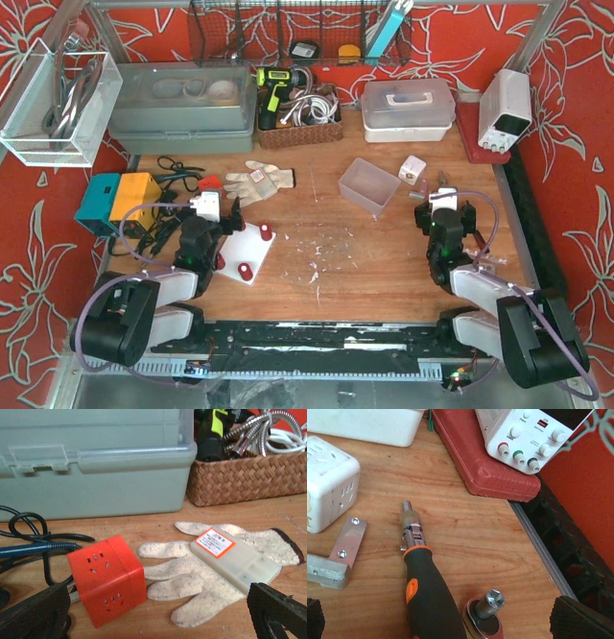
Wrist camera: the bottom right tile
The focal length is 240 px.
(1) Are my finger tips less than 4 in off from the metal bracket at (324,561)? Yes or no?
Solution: No
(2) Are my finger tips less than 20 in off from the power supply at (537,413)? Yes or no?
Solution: Yes
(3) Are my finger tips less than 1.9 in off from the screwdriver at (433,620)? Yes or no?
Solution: No
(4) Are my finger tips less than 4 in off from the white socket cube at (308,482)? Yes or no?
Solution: No
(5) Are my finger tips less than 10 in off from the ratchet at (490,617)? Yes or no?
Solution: Yes
